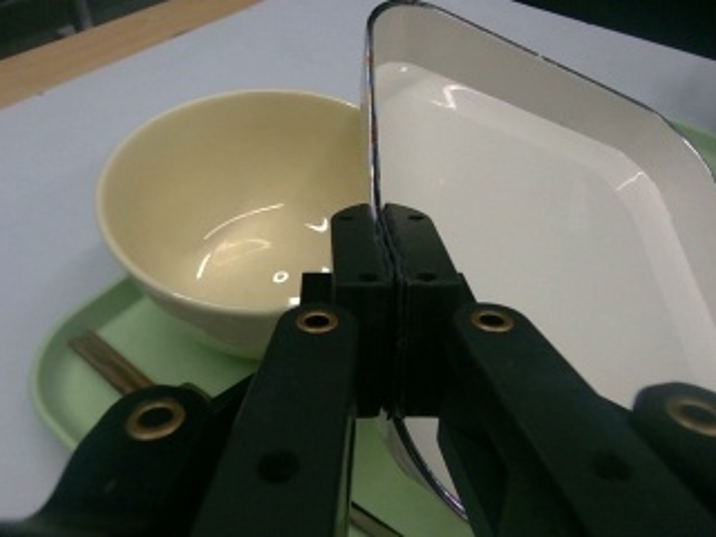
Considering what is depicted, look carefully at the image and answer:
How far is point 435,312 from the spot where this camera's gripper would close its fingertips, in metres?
0.029

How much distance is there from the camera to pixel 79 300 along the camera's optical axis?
215 millimetres

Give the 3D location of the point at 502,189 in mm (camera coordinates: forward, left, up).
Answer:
(202, -60, 33)

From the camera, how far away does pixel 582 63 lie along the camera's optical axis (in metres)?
0.421

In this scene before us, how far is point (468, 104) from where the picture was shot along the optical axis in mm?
225

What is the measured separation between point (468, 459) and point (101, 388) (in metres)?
0.162

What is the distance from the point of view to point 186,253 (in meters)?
0.216

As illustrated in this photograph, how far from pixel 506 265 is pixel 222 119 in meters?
0.133

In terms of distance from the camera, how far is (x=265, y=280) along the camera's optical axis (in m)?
0.228

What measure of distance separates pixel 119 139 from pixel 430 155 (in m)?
0.204

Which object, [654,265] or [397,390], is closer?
[397,390]

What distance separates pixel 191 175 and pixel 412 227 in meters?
0.139

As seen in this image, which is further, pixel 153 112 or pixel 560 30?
pixel 560 30

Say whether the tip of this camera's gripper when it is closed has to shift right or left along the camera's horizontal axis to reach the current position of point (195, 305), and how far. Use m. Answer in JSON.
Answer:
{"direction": "left", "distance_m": 0.049}

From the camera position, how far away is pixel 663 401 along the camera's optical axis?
62 millimetres

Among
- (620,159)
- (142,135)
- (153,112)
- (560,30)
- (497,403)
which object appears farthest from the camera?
(560,30)

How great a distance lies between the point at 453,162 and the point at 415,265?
0.402 feet

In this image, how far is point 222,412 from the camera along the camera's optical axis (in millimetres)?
66

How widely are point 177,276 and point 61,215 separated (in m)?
0.089

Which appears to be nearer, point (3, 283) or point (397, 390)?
point (397, 390)

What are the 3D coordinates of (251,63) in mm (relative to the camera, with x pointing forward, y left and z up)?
(369, 81, 157)

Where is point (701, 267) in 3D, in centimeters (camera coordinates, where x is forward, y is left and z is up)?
(21.3, -14.9, 0.0)

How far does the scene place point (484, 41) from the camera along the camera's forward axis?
21.6cm

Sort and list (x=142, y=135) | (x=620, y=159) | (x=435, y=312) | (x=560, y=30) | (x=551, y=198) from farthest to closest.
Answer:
(x=560, y=30) → (x=620, y=159) → (x=551, y=198) → (x=142, y=135) → (x=435, y=312)

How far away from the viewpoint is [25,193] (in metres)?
0.257

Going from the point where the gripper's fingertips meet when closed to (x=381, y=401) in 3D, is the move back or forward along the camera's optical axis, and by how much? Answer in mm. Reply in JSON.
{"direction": "back", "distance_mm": 19}

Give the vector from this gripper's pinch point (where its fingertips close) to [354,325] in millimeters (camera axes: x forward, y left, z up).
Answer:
(-33, 3, -13)
